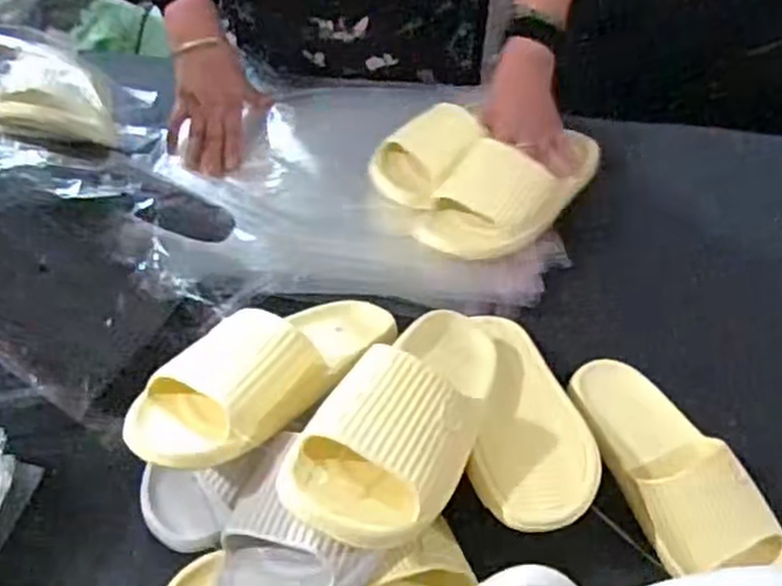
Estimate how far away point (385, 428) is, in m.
0.51
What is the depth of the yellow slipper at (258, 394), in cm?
59.4
